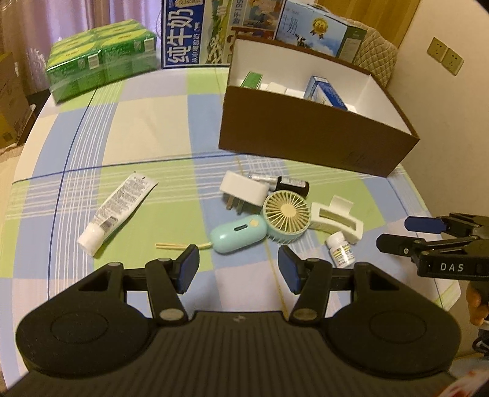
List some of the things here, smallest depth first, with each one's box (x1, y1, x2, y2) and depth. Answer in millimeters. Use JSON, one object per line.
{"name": "white tube", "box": [77, 172, 158, 257], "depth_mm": 265}
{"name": "small white bottle", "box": [325, 231, 355, 268], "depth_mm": 268}
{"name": "white power adapter", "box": [219, 171, 268, 214], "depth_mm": 273}
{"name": "brown cardboard box", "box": [219, 36, 419, 177], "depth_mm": 313}
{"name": "small black bottle", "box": [249, 174, 309, 197], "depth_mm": 316}
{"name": "green tissue pack", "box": [46, 20, 158, 103], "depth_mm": 330}
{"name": "small green box", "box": [46, 42, 105, 102], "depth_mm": 340}
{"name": "small green box", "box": [101, 29, 157, 82], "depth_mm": 391}
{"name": "small green box", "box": [240, 71, 263, 89], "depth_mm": 396}
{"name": "blue milk carton box", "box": [161, 0, 232, 68], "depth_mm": 417}
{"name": "blue white small box", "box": [304, 76, 347, 111], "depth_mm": 421}
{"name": "blue milk carton box", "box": [275, 0, 366, 62], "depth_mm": 470}

